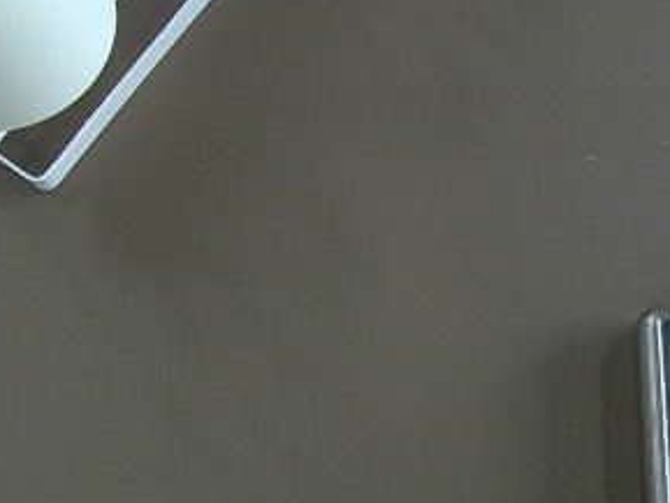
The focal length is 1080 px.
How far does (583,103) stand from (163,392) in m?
0.208

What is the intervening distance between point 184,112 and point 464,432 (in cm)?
17.3

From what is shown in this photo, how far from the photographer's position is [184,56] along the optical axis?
1.499 ft

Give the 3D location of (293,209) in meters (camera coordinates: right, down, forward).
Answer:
(-0.017, -0.017, 0.442)

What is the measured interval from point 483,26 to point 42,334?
219 mm

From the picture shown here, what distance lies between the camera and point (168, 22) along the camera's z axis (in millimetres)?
460

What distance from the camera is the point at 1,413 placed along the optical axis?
1.409ft

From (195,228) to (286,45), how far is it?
86 mm

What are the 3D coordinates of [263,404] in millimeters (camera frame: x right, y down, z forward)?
(-28, 60, 427)

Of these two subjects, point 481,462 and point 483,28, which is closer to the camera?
point 481,462

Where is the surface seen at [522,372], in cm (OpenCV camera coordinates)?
(7.5, 4.8, 42.6)

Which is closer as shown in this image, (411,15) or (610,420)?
(610,420)

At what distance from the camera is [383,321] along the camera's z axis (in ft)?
1.417

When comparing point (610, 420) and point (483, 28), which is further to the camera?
point (483, 28)

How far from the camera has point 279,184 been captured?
44.5 centimetres

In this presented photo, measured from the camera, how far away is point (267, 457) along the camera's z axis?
42.3 centimetres

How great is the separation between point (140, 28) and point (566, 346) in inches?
8.63

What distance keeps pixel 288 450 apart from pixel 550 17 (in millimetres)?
212

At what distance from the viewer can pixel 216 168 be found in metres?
0.447

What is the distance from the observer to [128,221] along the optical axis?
0.444 meters

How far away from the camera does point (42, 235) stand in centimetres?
44.3
